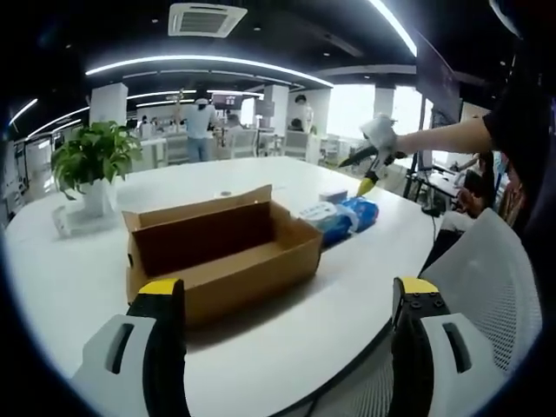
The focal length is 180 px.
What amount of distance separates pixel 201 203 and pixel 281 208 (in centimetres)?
22.5

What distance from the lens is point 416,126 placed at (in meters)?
3.674

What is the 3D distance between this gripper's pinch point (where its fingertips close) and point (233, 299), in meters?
0.128

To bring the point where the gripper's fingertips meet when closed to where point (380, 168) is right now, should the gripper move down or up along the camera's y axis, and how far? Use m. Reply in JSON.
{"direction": "up", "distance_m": 0.130}

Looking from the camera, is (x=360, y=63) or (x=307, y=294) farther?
(x=360, y=63)

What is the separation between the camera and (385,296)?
0.260m

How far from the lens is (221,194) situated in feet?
2.036

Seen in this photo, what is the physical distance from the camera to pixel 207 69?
3.966 m

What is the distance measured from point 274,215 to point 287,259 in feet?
0.495

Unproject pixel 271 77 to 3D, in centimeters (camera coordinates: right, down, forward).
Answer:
(-48.9, -422.2, 525.3)

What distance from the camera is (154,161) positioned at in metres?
2.563

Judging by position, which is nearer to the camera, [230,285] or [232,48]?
[230,285]

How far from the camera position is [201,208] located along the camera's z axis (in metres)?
0.443

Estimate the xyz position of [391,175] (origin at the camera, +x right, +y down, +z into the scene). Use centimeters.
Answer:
(152.2, -36.9, 233.0)

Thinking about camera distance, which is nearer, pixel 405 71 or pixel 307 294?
pixel 307 294

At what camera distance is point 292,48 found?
333.7cm

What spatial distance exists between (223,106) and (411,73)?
13.927ft

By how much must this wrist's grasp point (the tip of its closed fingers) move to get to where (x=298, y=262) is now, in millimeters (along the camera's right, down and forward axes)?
(21, 41, 140)

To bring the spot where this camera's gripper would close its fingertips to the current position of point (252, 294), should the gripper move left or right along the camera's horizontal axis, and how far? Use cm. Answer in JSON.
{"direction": "left", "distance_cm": 4.3}

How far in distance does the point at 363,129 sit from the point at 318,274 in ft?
1.104

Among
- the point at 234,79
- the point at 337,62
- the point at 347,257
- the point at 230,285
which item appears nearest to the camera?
the point at 230,285

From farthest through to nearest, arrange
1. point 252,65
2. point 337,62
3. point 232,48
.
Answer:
point 252,65, point 337,62, point 232,48

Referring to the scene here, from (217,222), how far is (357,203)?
367 mm

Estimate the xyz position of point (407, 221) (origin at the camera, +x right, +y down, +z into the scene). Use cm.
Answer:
(42.5, 6.8, 53.8)

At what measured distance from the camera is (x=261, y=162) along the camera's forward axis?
1137 mm

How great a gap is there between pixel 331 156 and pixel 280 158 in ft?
12.037

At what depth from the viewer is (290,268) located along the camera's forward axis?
0.840 feet
